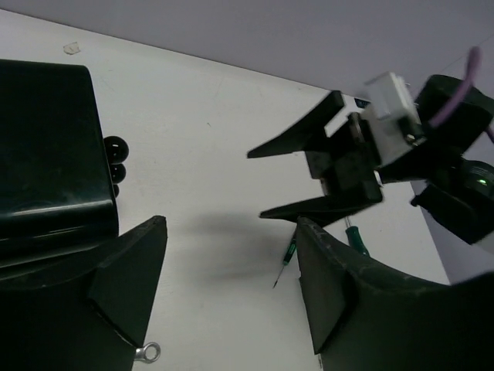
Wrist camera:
Question: I'd like the distance from the camera to the round black knob at (116, 146). Use inches.
Answer: about 12.4 inches

Question: so is the round black knob at (116, 146) left of the tool tip or what
Answer: yes

